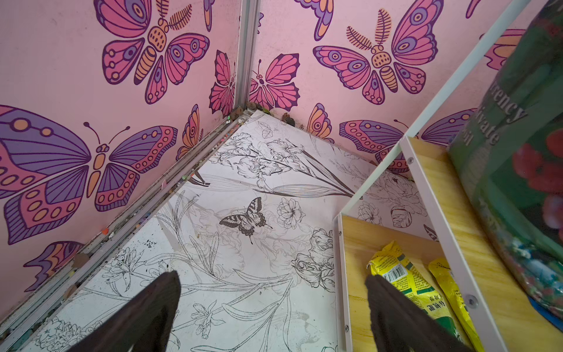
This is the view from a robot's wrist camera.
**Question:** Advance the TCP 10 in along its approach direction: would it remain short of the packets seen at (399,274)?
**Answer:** no

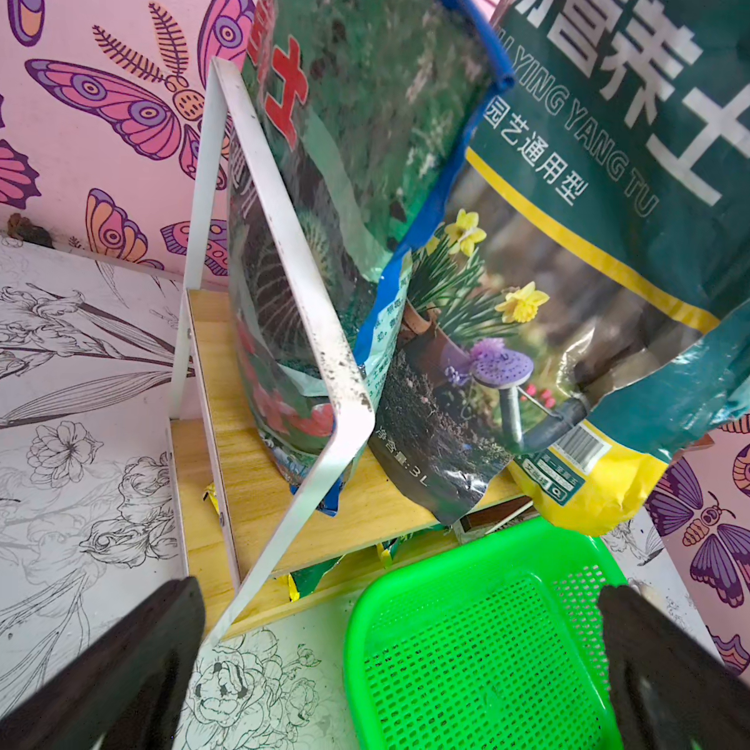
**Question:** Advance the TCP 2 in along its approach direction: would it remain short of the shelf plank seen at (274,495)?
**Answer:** yes

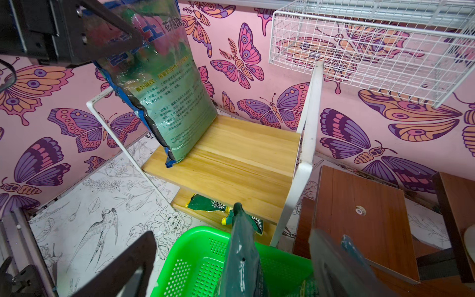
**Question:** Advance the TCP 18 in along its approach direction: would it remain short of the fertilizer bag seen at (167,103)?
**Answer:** no

